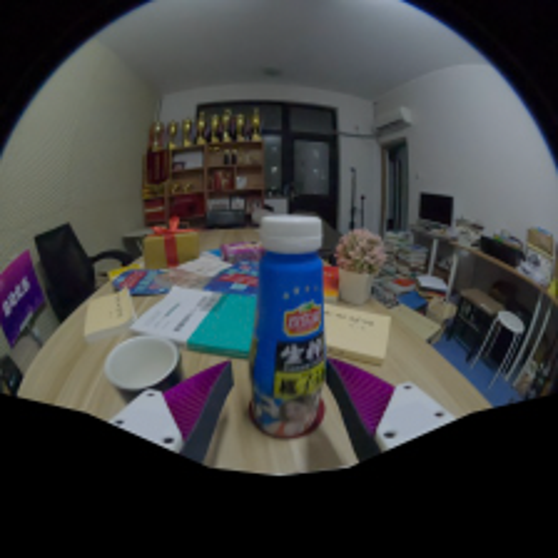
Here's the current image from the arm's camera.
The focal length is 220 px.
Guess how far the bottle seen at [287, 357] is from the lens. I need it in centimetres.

13.5 centimetres

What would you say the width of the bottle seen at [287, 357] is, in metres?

0.042 metres

